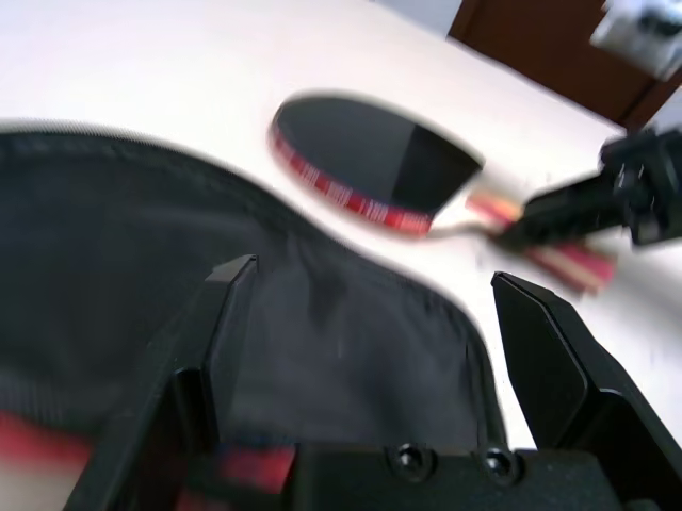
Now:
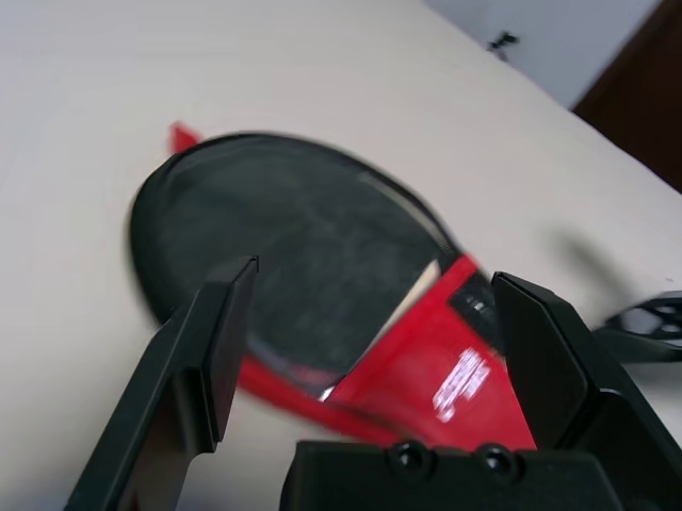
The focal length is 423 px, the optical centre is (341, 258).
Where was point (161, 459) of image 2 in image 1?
on the gripper
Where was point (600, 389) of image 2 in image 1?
on the gripper
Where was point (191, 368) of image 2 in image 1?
on the gripper
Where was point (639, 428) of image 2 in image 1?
on the gripper
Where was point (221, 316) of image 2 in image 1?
on the gripper
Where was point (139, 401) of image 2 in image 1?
on the gripper
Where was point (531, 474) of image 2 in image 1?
on the gripper
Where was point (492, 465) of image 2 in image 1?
on the gripper
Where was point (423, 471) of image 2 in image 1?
on the gripper
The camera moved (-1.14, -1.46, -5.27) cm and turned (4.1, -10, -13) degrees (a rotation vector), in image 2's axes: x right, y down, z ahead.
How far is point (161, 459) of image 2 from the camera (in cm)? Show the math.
Same point in image 1: it moves with the camera, so can't triangulate
Depth by eye: about 7.2 cm
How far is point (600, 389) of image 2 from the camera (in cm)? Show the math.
Same point in image 1: it moves with the camera, so can't triangulate
Depth by eye: about 7.9 cm
